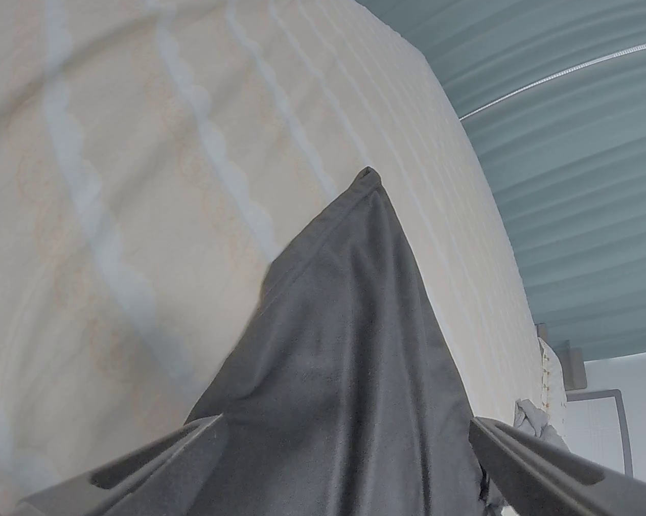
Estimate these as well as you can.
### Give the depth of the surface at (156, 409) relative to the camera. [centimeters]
~8.7 cm

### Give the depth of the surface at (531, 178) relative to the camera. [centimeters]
~107.9 cm

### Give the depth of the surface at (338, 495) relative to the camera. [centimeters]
~11.6 cm

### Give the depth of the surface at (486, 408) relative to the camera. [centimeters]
~32.0 cm

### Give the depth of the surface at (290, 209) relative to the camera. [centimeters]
~17.2 cm

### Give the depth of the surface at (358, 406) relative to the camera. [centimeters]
~14.7 cm

